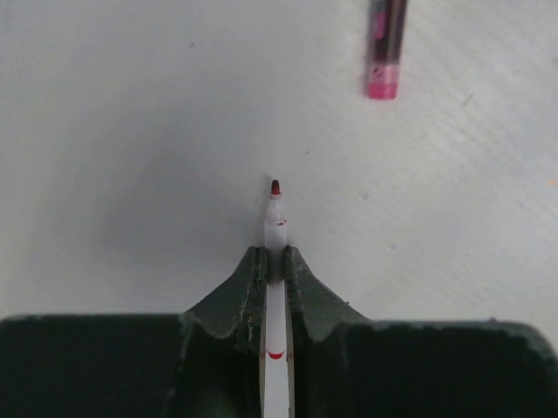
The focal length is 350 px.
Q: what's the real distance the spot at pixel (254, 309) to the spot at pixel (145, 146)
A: 7.9 centimetres
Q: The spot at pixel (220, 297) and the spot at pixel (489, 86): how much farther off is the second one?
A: 3.0 centimetres
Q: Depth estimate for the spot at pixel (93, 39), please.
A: 11.9 centimetres
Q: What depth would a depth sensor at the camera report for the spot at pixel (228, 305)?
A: 8.4 centimetres
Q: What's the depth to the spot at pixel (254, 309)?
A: 9.4 centimetres
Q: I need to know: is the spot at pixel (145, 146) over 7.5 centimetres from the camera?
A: Yes
